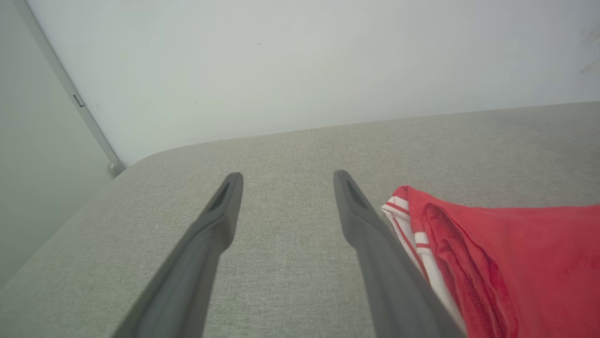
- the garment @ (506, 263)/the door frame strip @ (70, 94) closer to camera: The garment.
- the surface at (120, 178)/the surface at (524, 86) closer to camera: The surface at (120, 178).
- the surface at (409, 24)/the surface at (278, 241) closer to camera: The surface at (278, 241).
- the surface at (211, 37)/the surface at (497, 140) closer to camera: The surface at (497, 140).
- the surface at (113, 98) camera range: 65.4 centimeters.
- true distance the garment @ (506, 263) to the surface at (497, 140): 25.5 centimeters.
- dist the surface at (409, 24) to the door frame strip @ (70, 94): 92.8 centimeters.
